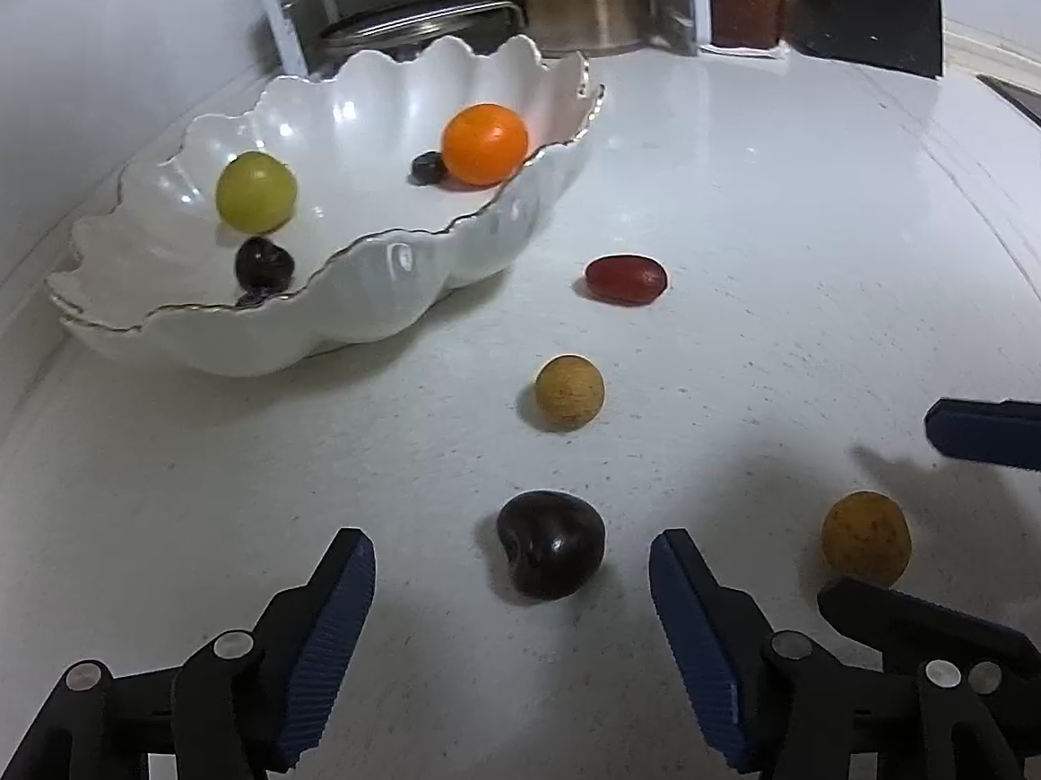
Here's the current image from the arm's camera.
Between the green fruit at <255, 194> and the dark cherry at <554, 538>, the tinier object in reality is the dark cherry.
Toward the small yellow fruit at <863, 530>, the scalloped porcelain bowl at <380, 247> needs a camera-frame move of 12.4 cm to the right, 7.3 cm down and 2.3 cm back.
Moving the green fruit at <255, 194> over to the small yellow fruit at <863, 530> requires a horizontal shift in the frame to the right.
